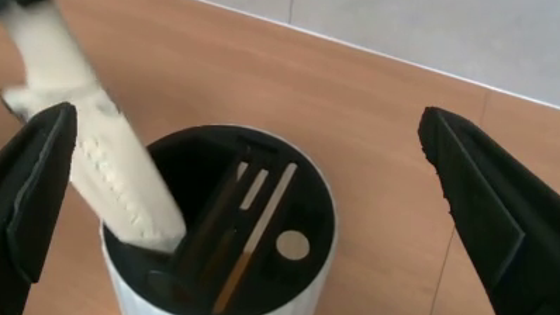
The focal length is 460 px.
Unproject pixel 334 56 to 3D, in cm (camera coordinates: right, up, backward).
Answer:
(8.1, 15.9, -73.4)

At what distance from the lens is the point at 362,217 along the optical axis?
1.814 feet

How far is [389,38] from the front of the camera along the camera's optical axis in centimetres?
72.0

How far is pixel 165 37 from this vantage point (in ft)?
2.48

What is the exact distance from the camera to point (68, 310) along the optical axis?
439 millimetres

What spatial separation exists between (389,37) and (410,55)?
0.04 m

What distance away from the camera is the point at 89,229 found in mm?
501

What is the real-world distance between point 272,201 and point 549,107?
21.99 inches

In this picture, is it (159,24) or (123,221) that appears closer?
(123,221)

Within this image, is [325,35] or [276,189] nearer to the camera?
[276,189]

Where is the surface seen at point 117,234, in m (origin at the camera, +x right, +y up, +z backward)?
(-0.097, -0.046, -0.265)

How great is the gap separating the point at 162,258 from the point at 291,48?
536 mm

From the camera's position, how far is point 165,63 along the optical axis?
0.72 meters

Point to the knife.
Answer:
(107,166)

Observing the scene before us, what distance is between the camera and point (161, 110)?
2.143ft

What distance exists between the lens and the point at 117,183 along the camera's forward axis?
0.24m

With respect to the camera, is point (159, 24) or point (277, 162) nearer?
point (277, 162)

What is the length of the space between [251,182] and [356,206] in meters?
0.28
